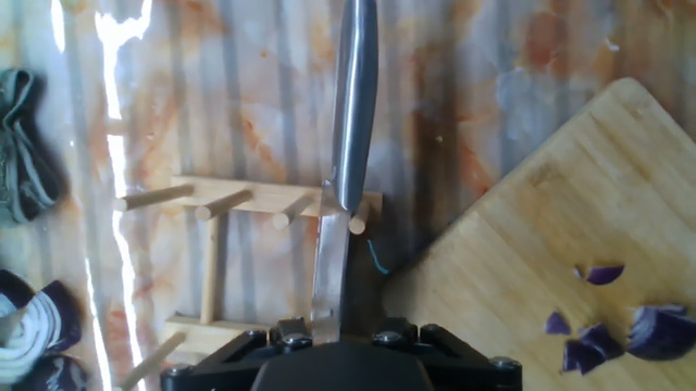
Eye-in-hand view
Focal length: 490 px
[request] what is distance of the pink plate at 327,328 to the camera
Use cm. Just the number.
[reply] Not in this picture.
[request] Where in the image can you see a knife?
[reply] 350,129
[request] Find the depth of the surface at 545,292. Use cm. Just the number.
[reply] 34.9
